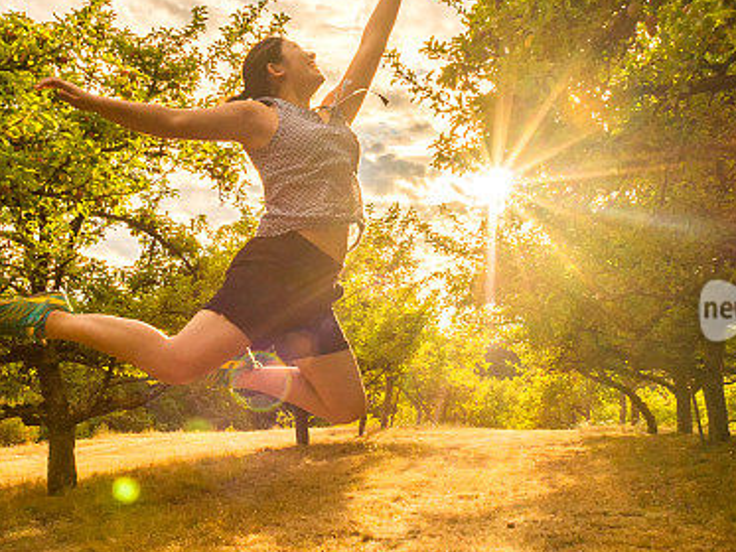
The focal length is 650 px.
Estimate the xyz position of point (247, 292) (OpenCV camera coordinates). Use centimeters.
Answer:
(-71, 11, 375)

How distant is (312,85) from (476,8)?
78.3 inches

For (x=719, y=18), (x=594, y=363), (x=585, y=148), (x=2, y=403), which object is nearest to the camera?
(x=719, y=18)

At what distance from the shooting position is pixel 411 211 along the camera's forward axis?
1812 centimetres

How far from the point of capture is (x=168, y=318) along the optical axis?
13825 mm

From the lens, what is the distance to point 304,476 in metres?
16.7

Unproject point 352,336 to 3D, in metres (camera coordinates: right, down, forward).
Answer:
(-0.64, 2.36, 24.76)

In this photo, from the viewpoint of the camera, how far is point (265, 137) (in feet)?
12.5

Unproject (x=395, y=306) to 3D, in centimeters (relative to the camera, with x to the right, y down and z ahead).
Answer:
(105, 127, 2558)

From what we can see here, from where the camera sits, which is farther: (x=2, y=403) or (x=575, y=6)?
(x=2, y=403)

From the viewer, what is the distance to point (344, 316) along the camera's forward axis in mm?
24495

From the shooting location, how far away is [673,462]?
16847 mm

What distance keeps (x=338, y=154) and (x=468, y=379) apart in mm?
58355

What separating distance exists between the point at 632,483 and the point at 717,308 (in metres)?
4.54

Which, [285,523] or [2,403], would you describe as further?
[2,403]

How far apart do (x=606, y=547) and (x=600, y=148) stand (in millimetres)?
5486

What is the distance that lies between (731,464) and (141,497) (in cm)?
1320

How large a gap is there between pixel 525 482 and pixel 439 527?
5.64 metres

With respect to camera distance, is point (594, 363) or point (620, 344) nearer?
point (620, 344)

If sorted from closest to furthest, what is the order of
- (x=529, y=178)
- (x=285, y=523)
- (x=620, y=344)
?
(x=529, y=178) → (x=285, y=523) → (x=620, y=344)

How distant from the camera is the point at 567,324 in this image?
20.3 meters

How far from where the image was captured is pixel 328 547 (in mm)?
9008

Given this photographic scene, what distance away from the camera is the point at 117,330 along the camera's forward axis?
3.80 meters
